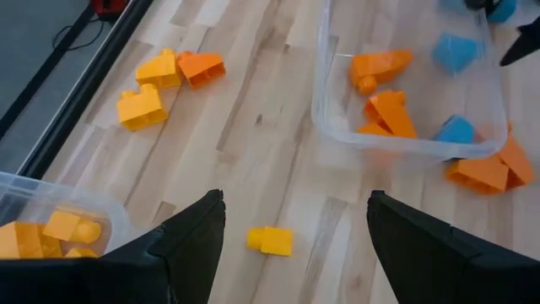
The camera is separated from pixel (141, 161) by 407 millimetres.
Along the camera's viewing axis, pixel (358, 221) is 374 millimetres out.
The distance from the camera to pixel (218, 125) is 427 millimetres.
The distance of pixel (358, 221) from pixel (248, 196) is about 156 millimetres.
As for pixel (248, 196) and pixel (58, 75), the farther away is pixel (58, 75).
